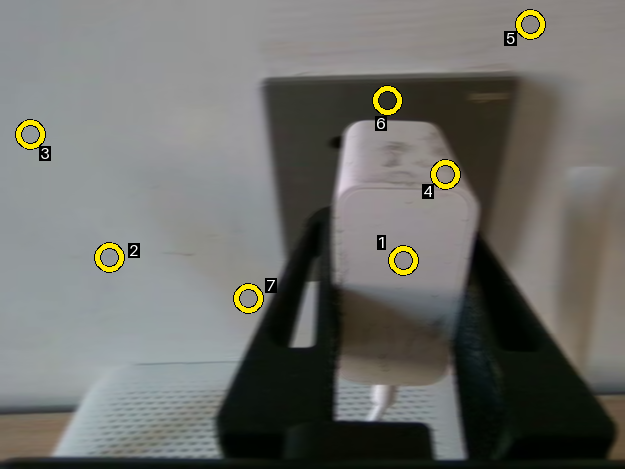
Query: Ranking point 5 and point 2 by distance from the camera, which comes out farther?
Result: point 2
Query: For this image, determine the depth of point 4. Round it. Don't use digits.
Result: four inches
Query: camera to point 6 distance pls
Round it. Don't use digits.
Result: six inches
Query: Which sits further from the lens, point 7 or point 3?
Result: point 7
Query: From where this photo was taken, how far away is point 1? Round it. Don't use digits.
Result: four inches
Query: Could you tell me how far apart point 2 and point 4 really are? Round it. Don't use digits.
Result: seven inches
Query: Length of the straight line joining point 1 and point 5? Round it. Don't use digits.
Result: five inches
